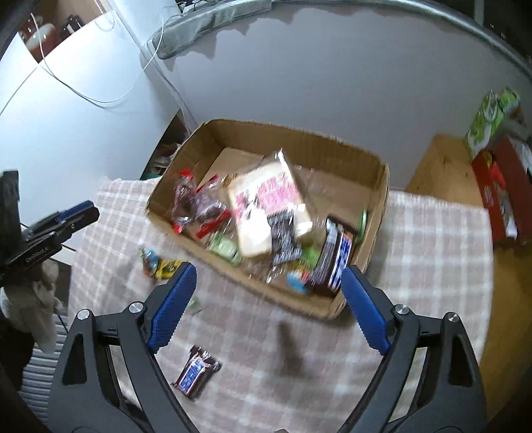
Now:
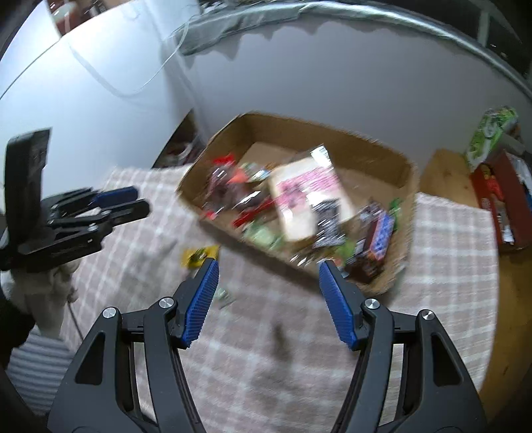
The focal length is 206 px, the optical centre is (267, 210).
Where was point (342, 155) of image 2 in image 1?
[309, 156]
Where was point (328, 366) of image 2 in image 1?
[290, 374]
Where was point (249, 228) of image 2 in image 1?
[213, 239]
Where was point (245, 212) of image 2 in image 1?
[206, 224]
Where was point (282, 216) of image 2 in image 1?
[238, 230]
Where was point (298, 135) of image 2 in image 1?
[262, 138]
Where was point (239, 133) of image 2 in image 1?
[207, 141]
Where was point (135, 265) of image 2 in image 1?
[123, 274]
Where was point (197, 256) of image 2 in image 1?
[168, 267]
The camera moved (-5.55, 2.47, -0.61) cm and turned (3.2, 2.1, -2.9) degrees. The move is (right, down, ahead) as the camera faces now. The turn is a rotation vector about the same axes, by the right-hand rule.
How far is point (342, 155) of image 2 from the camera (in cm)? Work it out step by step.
Match in image 1: (309, 156)
Lens distortion: too large to triangulate
Estimated depth: about 25.9 cm
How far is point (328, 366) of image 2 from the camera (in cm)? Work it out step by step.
Match in image 1: (290, 374)
Lens distortion: too large to triangulate
Estimated depth: about 16.6 cm
